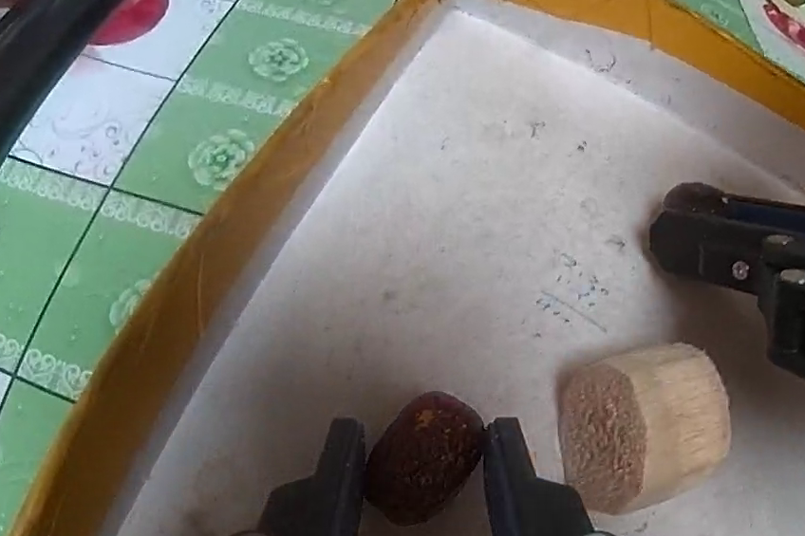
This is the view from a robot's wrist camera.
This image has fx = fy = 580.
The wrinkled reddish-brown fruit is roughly 21 millimeters across.
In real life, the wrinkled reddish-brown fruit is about 30 millimeters long.
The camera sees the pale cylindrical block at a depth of 114 millimeters.
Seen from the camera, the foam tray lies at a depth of 181 millimeters.
